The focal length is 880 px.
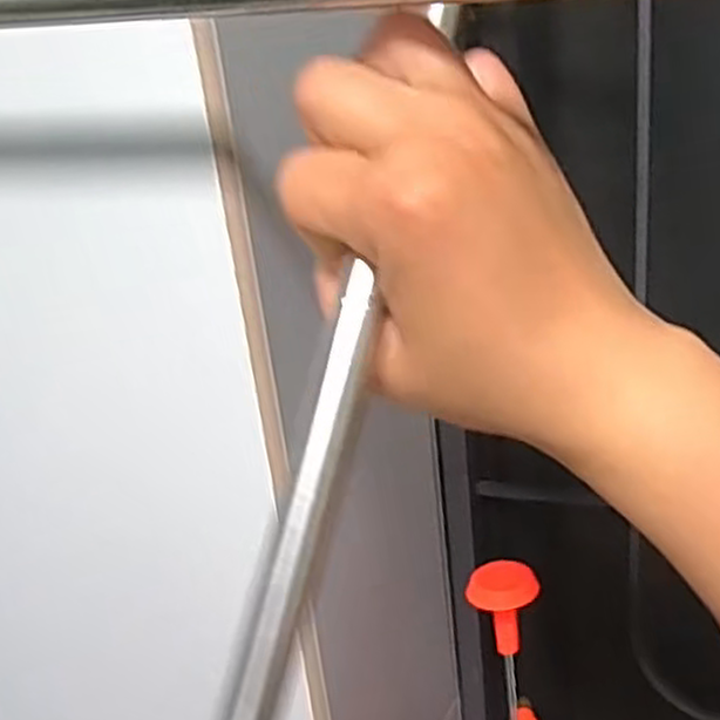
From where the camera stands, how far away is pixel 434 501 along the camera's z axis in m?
0.480

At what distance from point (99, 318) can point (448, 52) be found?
380mm

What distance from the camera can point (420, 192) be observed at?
8.92 inches

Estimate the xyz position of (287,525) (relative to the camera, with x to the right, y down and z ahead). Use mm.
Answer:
(-18, 45, 239)

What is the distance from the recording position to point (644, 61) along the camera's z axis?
38.5 centimetres

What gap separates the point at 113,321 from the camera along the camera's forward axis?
58.5 cm

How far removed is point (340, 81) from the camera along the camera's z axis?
0.250 m

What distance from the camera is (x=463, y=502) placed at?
477 mm

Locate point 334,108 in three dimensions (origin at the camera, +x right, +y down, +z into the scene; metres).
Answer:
(-0.004, -0.064, 0.248)

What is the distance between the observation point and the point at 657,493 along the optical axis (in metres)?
0.235

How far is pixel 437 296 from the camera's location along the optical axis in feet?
0.770

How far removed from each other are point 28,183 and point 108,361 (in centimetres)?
10.7

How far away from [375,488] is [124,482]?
0.661ft

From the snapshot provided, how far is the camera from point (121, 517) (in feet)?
1.936

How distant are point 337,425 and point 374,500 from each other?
0.224 metres

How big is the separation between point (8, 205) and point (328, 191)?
13.95 inches

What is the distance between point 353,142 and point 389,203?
0.029m

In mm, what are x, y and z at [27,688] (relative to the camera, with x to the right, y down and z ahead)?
(-195, 202, 562)
